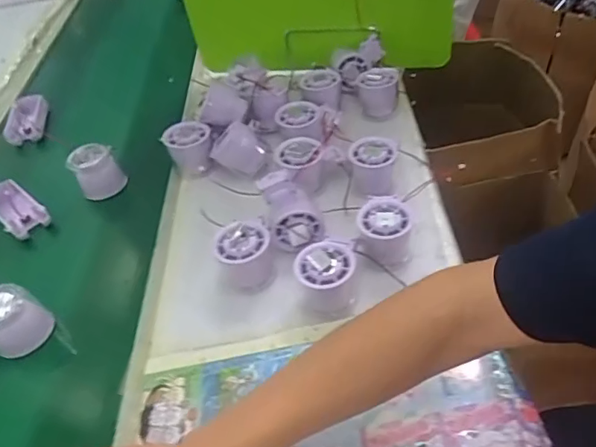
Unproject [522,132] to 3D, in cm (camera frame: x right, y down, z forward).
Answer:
(39.4, -15.9, 86.1)

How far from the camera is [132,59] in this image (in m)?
1.370

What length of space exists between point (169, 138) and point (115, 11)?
0.806 metres

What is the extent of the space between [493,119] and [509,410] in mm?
946

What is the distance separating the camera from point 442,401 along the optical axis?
431 mm

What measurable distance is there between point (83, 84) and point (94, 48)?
0.093 metres

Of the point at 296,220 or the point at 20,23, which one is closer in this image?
the point at 296,220

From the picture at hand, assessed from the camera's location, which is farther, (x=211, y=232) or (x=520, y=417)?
(x=211, y=232)

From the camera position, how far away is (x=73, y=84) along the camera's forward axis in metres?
1.303

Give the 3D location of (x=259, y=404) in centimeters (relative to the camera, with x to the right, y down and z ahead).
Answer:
(-2.6, 12.9, 37.1)

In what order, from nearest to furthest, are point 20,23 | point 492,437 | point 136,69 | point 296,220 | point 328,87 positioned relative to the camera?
point 492,437 → point 296,220 → point 328,87 → point 20,23 → point 136,69

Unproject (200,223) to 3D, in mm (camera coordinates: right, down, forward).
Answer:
(-111, 0, 612)

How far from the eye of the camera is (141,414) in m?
0.473

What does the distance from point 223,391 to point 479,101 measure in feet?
3.127

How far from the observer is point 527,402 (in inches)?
16.90

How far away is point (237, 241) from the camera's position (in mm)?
541

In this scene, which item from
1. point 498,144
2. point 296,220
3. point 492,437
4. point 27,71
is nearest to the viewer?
point 492,437

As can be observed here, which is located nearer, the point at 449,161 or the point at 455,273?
the point at 455,273

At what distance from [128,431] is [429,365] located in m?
0.281

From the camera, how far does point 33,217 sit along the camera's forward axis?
70.7 cm

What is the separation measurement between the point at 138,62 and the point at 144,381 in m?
1.080

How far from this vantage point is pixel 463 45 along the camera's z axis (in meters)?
1.027

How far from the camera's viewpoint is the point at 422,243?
1.805 feet
